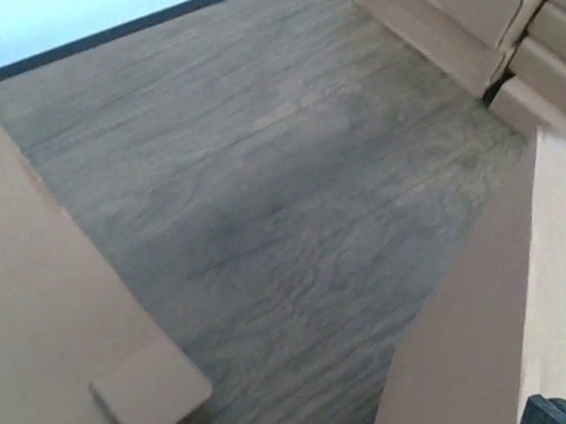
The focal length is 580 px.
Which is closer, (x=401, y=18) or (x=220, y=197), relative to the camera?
(x=220, y=197)

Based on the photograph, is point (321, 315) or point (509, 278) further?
point (321, 315)

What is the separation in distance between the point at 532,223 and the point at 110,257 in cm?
30.1

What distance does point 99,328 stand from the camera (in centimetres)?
38.1

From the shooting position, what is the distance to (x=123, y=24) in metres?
0.59

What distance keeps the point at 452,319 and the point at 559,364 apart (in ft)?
0.31

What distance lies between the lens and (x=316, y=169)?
1.637ft

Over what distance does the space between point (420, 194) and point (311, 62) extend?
17.9 cm

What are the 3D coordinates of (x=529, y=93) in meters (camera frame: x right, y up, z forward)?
(0.229, 0.110, 0.553)

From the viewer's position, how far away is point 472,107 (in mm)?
580

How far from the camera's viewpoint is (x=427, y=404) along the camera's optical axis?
247mm

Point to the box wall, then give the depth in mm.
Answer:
(523, 353), 165 mm

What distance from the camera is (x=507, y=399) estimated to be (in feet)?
0.53

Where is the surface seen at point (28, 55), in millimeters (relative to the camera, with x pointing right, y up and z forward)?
(-245, 151, 544)

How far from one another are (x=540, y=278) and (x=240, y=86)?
403mm

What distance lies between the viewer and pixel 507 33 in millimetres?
540

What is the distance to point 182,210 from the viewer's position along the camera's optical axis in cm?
45.0

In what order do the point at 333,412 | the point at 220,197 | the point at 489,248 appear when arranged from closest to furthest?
1. the point at 489,248
2. the point at 333,412
3. the point at 220,197
